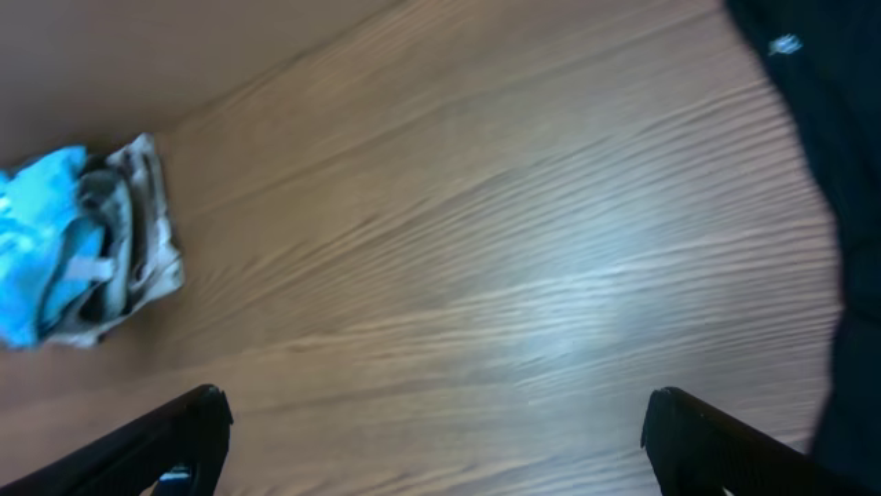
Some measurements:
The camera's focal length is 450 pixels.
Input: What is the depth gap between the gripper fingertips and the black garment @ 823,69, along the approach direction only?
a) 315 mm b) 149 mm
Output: a) 315 mm
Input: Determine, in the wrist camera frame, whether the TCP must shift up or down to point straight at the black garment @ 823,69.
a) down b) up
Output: b) up
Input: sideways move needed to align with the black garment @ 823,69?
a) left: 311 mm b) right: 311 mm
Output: b) right: 311 mm
